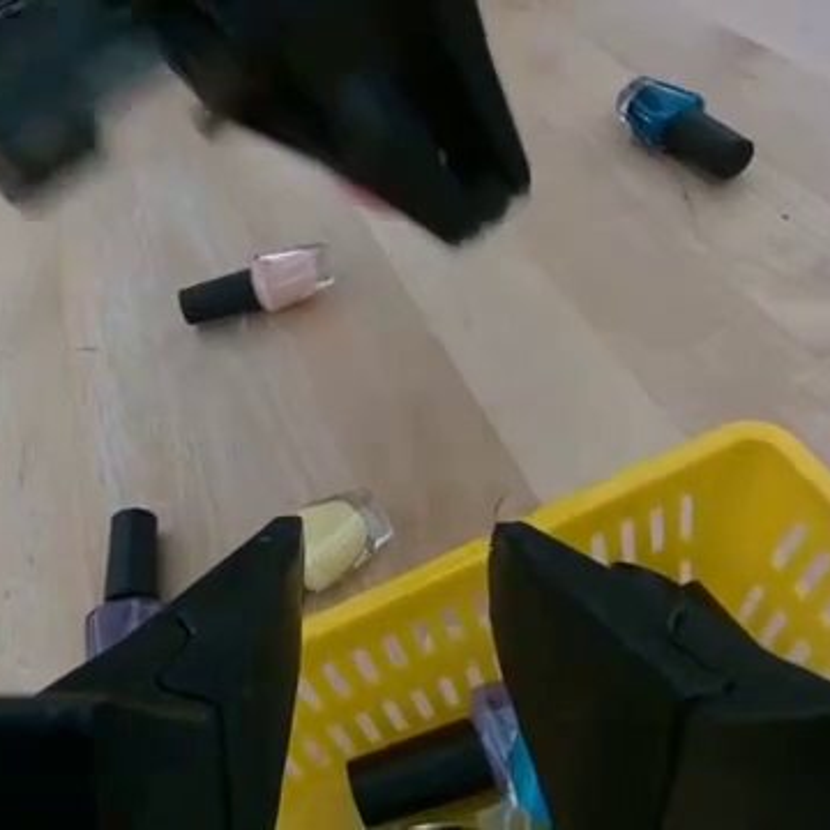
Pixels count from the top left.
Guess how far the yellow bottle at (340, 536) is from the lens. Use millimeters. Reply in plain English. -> The yellow bottle at (340, 536) appears at a camera distance of 213 millimeters.
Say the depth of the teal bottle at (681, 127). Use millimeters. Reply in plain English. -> The estimated depth of the teal bottle at (681, 127) from the camera is 283 millimeters.
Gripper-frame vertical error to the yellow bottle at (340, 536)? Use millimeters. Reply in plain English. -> The up/down offset of the yellow bottle at (340, 536) from the tool axis, in the tool frame, is 51 millimeters down.
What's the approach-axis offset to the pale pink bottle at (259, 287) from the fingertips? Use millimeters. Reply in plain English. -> The pale pink bottle at (259, 287) lies ahead of the gripper tips, along the gripper axis, by 195 millimeters.
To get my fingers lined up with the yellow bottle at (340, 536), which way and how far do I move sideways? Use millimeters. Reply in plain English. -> Compared with the fingertips, the yellow bottle at (340, 536) sits off to the side by 5 millimeters to the left.
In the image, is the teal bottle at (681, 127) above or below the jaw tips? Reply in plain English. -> In the image, the teal bottle at (681, 127) is above the jaw tips.
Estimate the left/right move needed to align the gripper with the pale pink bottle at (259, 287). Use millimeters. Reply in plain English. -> Laterally, the pale pink bottle at (259, 287) lies away from the gripper tips by 35 millimeters to the left.
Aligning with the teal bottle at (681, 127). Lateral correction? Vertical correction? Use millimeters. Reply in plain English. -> The alignment correction needed for the teal bottle at (681, 127) in the end effector's frame is 127 millimeters to the right and 60 millimeters up.
